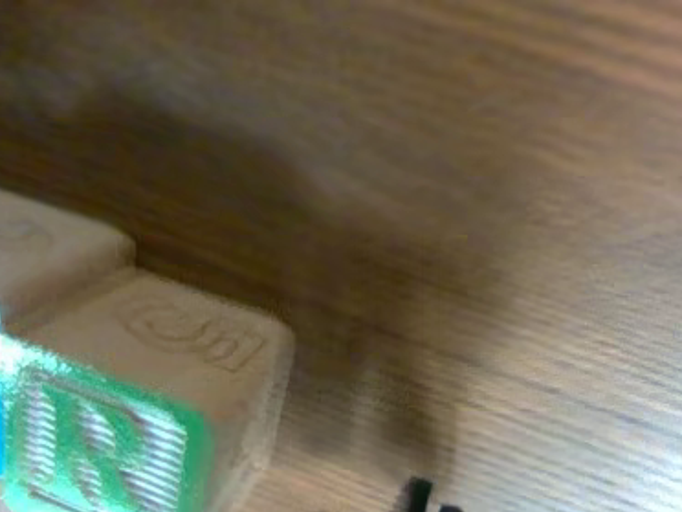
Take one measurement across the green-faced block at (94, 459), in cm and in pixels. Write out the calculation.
True size ≈ 2.9 cm
Endpoints: (9, 426), (200, 501)
Size in pixels = √((200 − 9)² + (501 − 426)²) = 205 px
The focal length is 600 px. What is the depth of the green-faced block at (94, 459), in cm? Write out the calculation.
Distance from the camera = focal length × true size / size in pixels = 600 × 2.9 / 205 = 8.5 cm
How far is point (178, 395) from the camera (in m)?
0.07
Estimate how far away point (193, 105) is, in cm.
8.9
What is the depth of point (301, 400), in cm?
10.4
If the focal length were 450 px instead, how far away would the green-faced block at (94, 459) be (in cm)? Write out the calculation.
Distance from the camera = focal length × true size / size in pixels = 450 × 2.9 / 205 = 6.4 cm
